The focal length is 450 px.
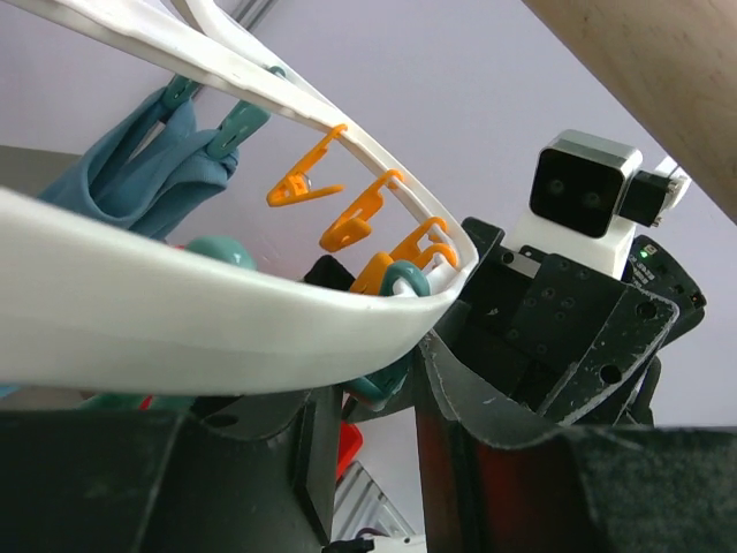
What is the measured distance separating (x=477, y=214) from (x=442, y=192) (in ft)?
0.218

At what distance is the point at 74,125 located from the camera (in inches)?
29.85

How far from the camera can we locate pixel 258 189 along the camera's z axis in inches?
32.73

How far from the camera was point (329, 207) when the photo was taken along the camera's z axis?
2.606 feet

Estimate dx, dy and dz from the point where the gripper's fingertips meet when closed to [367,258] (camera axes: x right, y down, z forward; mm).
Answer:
(-12, -51, 633)

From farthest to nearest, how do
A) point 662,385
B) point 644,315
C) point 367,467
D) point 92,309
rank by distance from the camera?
1. point 367,467
2. point 662,385
3. point 644,315
4. point 92,309

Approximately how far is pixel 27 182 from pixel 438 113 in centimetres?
64.4

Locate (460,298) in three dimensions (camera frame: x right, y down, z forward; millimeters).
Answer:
(45, 11, 235)

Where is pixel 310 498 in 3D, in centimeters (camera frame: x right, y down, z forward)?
(-1.1, 3.8, 7.7)

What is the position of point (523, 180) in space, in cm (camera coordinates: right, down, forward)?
(23.1, -15.0, 69.4)

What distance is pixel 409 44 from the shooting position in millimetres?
716

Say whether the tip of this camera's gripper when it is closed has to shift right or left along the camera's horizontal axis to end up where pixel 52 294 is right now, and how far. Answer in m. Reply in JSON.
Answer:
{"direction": "left", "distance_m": 0.037}

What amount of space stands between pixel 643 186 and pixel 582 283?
54 millimetres

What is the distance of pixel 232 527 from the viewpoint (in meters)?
0.049

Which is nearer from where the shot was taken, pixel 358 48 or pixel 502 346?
pixel 502 346

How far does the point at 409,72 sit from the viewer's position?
2.370 feet

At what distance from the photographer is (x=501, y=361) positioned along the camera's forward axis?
22.4 centimetres

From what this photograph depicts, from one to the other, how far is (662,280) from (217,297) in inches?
10.91

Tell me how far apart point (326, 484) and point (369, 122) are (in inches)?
28.38

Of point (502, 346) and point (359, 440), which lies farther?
point (359, 440)

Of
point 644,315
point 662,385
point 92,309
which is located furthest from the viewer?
point 662,385

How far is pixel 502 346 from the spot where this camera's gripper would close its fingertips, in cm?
10.1

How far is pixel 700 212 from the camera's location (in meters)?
0.621

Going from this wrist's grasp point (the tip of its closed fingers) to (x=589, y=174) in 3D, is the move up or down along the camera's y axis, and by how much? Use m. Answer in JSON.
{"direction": "up", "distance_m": 0.068}

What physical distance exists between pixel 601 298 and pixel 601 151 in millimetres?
70

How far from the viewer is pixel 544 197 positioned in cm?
23.4

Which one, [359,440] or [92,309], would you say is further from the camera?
[359,440]
